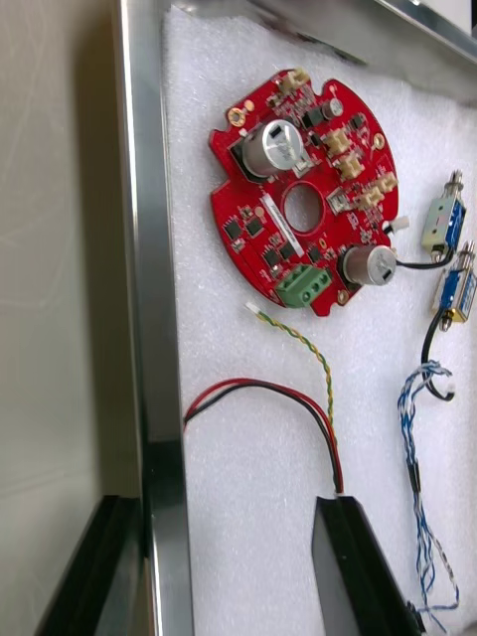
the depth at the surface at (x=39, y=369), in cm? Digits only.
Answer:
11.7
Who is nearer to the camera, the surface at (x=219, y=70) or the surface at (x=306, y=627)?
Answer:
surface at (x=219, y=70)
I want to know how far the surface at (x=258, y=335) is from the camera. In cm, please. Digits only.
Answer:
16.1
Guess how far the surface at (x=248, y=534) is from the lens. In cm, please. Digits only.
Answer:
16.2
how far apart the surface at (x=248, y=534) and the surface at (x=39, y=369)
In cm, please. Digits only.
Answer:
10.9
